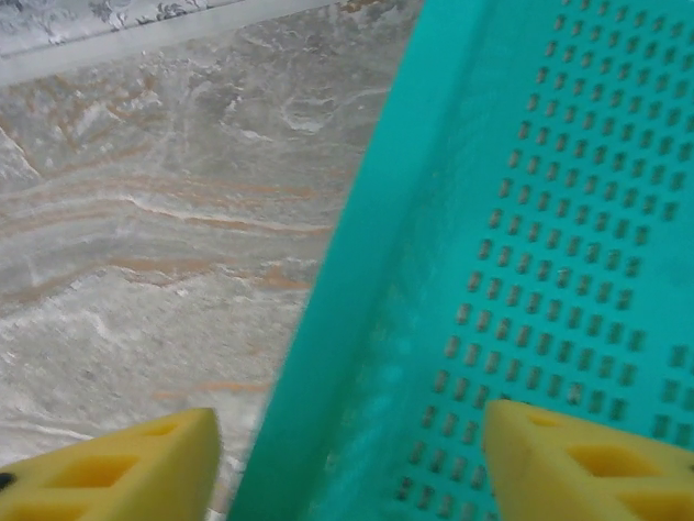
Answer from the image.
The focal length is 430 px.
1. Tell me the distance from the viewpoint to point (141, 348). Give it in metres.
Roughly 0.187 metres
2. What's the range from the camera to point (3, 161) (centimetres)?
Roughly 20.5 centimetres
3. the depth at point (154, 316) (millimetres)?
Roughly 189 millimetres
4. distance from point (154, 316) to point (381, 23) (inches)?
Roughly 7.0 inches
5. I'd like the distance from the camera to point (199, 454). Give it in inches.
Roughly 3.3 inches
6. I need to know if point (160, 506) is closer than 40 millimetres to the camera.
No
